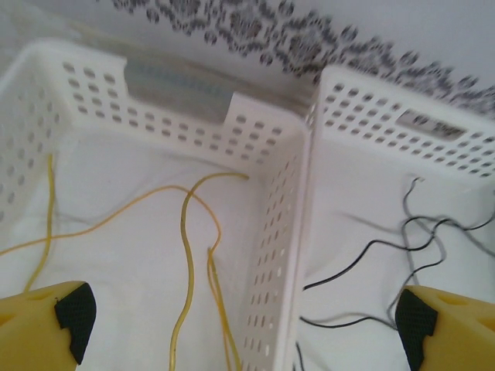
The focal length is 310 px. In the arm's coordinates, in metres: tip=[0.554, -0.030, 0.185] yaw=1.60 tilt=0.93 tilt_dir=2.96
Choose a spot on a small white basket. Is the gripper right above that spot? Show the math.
Small white basket: pixel (93, 115)
Going straight down, the gripper lands at: (189, 318)
Offset right in the image ≈ -0.098 m
Offset up in the image ≈ 0.162 m
Image right, in the arm's axes = (cos(yaw), sin(yaw)) = (cos(1.60), sin(1.60)) = (-0.029, 1.000)
Image up, in the arm's axes = (-sin(yaw), cos(yaw)) = (-1.000, -0.029)
Move = offset right * image right + offset up * image up = -0.098 * (-0.029, 1.000) + 0.162 * (-1.000, -0.029) = (-0.159, -0.103) m
Target = tip + move = (0.554, -0.030) + (-0.159, -0.103) = (0.395, -0.133) m
Length of the move = sqrt((-0.159)^2 + (-0.103)^2) = 0.189 m
Lined up (within 0.02 m)? 0.189 >= 0.02, so no
